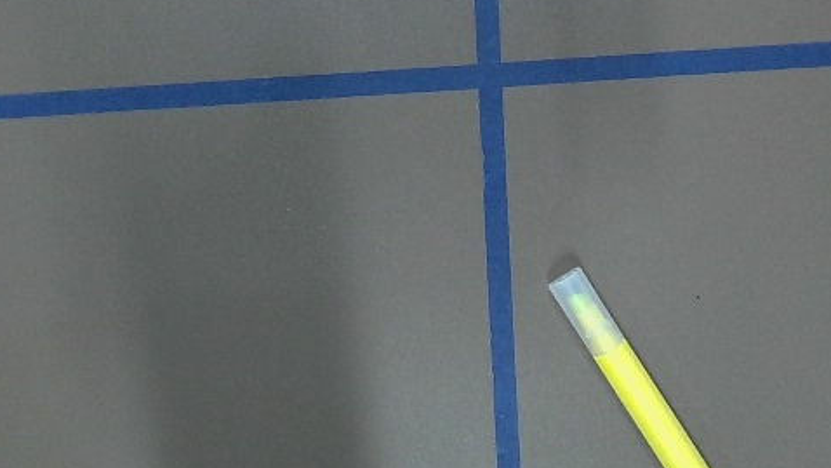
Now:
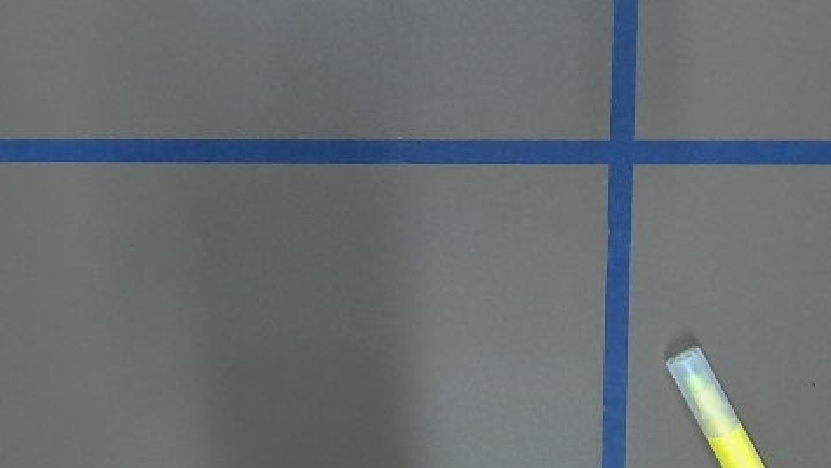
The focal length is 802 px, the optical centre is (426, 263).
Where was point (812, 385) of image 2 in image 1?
[694, 297]
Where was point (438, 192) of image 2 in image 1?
[308, 128]
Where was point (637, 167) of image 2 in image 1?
[505, 91]
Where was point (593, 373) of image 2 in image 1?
[478, 301]
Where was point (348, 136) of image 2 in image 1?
[211, 77]
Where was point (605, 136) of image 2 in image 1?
[473, 61]
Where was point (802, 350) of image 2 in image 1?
[682, 263]
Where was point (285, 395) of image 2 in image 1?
[168, 348]
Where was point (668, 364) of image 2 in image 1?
[550, 286]
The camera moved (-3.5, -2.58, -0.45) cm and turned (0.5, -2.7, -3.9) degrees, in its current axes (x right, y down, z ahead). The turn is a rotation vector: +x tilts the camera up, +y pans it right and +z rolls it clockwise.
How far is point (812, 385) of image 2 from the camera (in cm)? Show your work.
Same point in image 1: (694, 297)
Lens distortion: small
Without the rotation = (694, 297) rotated by (-0.5, 2.7, 3.9) degrees = (734, 324)
Parallax in x = 734 - 812 = -78 px
Pixels from centre = 734 - 426 = 308 px
Depth = (focal length * move right - pixels from centre * move ahead) / parallax = (802 * (-3.5) - 308 * (-0.45)) / (-78) = (-2807 - (-138.6)) / (-78) = -2668.4 / (-78) = 34.2 cm
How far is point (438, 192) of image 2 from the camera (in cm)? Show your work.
Same point in image 1: (308, 128)
Lens distortion: small
Without the rotation = (308, 128) rotated by (-0.5, 2.7, 3.9) degrees = (356, 130)
Parallax in x = 356 - 438 = -82 px
Pixels from centre = 356 - 426 = -70 px
Depth = (focal length * move right - pixels from centre * move ahead) / parallax = (802 * (-3.5) - (-70) * (-0.45)) / (-82) = (-2807 - 31.5) / (-82) = -2838.5 / (-82) = 34.6 cm
